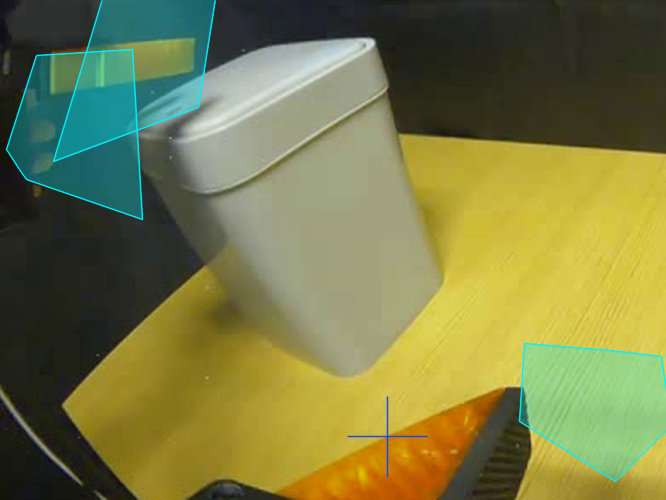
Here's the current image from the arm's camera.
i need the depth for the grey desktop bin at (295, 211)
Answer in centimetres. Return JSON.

{"value_cm": 47}

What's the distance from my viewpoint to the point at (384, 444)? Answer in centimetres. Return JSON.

{"value_cm": 13}

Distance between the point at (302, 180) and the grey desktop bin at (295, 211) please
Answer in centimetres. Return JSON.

{"value_cm": 3}

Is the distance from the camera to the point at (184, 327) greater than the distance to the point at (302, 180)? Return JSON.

{"value": true}

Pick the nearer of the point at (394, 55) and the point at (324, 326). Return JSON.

{"value": "point at (324, 326)"}

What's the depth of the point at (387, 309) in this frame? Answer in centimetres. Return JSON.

{"value_cm": 57}

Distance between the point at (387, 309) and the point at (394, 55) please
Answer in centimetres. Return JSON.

{"value_cm": 46}

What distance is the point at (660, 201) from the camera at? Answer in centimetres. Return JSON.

{"value_cm": 58}

